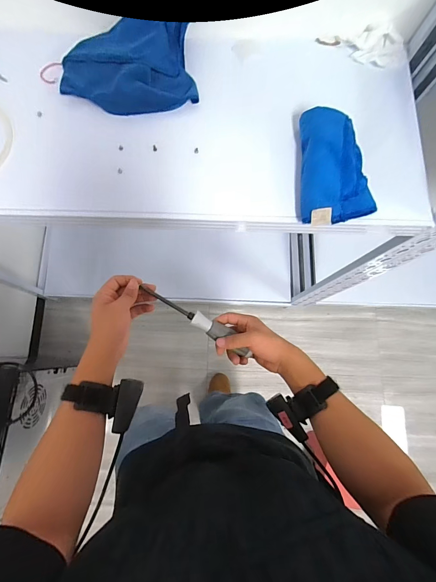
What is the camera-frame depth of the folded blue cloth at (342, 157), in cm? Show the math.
Edges: (309, 109), (341, 223)
Physical size parallel to the image plane ~ 20.1 cm
Size in pixels = sqrt((341 - 309)**2 + (223 - 109)**2) = 118 px
Focal length ~ 290 px
Distance from the camera = focal length * physical size / size in pixels = 290 * 20.1 / 118 = 49.4 cm
